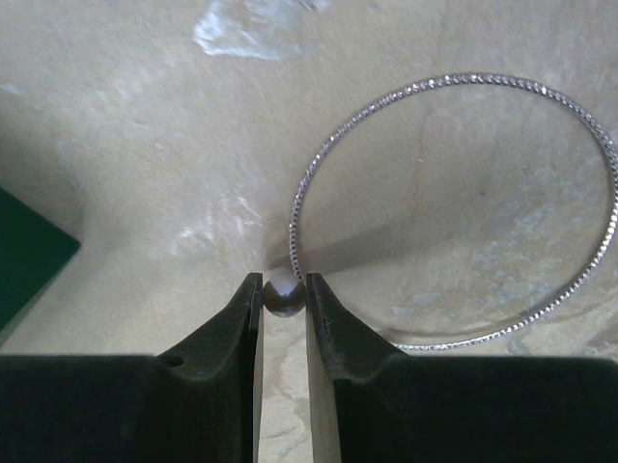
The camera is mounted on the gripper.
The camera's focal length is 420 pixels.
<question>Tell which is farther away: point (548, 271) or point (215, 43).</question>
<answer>Out of point (548, 271) and point (215, 43), the one further from the camera is point (548, 271).</answer>
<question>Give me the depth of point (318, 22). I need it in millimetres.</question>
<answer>The estimated depth of point (318, 22) from the camera is 114 mm.</answer>
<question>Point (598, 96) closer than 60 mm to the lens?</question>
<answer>No.</answer>
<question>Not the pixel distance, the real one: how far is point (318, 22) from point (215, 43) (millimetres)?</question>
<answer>Measured point to point, point (318, 22) and point (215, 43) are 29 mm apart.</answer>
